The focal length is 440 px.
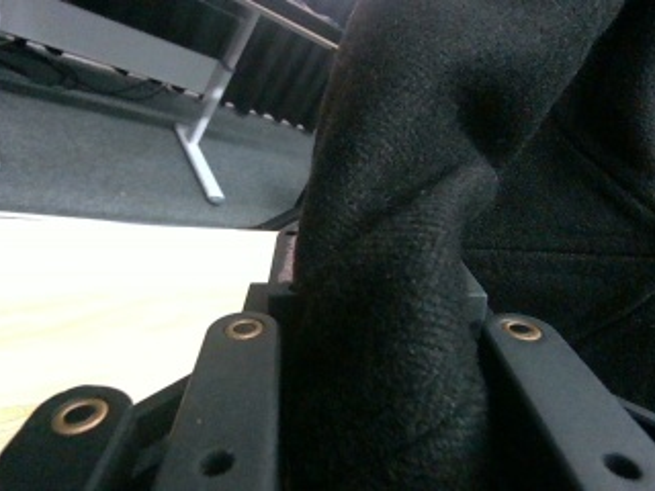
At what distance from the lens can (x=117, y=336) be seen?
38.4 centimetres

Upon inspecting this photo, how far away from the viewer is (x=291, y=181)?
2173mm

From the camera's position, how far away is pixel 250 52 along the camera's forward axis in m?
2.070

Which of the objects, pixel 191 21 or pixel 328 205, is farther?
pixel 191 21

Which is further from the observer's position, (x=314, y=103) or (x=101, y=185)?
(x=314, y=103)

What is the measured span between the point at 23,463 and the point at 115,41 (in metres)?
1.745

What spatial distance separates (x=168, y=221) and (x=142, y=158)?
13.54 inches

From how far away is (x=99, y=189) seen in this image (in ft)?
4.508

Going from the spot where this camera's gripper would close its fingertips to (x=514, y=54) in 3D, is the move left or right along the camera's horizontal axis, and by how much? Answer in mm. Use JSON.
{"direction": "right", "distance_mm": 30}

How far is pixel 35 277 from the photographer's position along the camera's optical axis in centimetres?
37.9

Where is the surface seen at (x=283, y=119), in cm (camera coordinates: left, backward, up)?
(24.8, -246.7, 70.4)

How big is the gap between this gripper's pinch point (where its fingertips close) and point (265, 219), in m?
1.689

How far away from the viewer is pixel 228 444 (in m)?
0.052

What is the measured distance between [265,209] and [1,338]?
1.529 meters

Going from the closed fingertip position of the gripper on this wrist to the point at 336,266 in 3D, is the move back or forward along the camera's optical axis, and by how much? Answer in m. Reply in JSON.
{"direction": "back", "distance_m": 0.034}

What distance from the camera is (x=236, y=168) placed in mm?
1953

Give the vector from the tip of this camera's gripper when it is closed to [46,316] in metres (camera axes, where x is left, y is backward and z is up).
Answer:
(0.242, -0.247, -0.052)

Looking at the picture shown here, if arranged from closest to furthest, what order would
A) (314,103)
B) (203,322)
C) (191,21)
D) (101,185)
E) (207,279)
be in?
(203,322) < (207,279) < (101,185) < (191,21) < (314,103)

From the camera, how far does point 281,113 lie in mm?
2425

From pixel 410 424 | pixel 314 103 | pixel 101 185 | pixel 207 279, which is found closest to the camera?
pixel 410 424

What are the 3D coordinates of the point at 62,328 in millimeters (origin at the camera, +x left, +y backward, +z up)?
(221, -360, -69)

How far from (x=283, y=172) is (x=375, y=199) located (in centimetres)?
214.7

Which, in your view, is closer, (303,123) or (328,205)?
(328,205)

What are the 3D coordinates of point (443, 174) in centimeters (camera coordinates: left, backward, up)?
(-2.2, -8.7, 1.4)

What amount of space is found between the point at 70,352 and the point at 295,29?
104.0 cm

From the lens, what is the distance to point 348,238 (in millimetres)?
81

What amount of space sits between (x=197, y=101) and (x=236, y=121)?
219 millimetres
